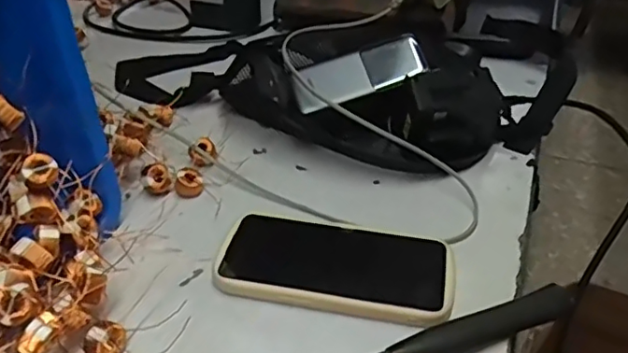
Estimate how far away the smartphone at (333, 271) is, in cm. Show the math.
Edges: (218, 254), (454, 289)
True size across the view ≈ 17.5 cm
Size in the image = sqrt((454 - 218)^2 + (289 - 254)^2) = 239 px
Focal length ≈ 580 px
Depth = focal length * true size / size in the image = 580 * 17.5 / 239 = 42.5 cm
